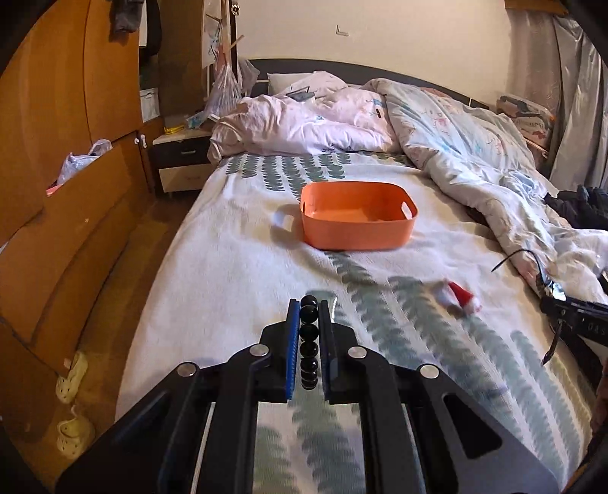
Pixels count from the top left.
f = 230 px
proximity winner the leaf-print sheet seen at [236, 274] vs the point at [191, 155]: the leaf-print sheet seen at [236, 274]
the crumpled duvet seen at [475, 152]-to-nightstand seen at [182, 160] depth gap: 28 centimeters
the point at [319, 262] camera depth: 36 centimeters
